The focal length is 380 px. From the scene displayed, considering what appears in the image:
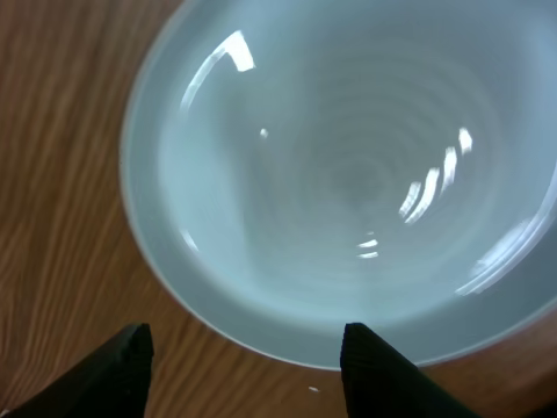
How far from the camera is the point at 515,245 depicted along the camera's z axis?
0.570ft

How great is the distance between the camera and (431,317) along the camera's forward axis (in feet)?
0.630

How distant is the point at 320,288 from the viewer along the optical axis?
7.48 inches

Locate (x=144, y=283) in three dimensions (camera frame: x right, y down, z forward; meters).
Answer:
(-0.071, 0.040, 0.193)

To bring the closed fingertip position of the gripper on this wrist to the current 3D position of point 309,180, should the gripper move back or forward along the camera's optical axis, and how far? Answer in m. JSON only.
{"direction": "forward", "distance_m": 0.067}

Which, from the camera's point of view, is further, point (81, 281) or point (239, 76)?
point (81, 281)

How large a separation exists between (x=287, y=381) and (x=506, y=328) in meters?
0.119

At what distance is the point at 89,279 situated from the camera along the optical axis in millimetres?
193

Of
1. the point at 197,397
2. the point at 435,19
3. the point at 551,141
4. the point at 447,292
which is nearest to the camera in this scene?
the point at 435,19

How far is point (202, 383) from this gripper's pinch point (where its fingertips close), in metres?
0.162

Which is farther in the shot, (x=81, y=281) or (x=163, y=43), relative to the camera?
(x=81, y=281)

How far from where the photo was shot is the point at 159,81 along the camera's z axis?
13.8 centimetres

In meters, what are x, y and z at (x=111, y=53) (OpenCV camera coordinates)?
(-0.064, -0.059, 0.137)

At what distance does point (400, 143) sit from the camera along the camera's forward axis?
153mm

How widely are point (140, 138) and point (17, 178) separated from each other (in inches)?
2.84

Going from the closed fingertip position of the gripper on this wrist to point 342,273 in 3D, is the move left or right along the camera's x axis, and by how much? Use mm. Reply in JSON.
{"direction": "right", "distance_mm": 40}

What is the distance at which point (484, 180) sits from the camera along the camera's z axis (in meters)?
0.160

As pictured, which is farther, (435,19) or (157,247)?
(157,247)

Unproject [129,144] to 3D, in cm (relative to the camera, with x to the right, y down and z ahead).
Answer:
(-5.9, -2.5, 14.3)

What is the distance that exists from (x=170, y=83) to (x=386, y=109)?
8.2 centimetres

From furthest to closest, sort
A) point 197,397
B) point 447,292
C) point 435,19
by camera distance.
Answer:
point 197,397 > point 447,292 > point 435,19

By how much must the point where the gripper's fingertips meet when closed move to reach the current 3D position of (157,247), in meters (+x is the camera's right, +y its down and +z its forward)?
(-0.044, -0.017, 0.069)

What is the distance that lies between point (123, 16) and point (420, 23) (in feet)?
0.342

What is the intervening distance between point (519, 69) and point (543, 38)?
0.42 inches

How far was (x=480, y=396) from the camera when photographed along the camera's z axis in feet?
0.741

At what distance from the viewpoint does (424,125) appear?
0.491 feet
